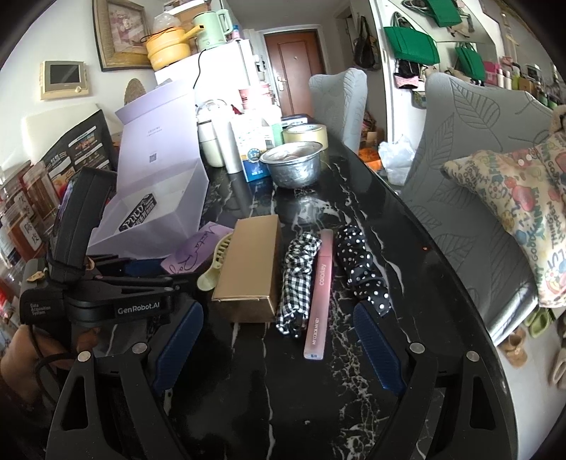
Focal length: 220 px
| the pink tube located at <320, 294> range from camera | 16.4 centimetres |
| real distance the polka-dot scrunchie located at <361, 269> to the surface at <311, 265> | 4.1 centimetres |
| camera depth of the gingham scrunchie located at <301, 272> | 16.4 centimetres |
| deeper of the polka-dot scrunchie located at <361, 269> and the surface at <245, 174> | the surface at <245, 174> |
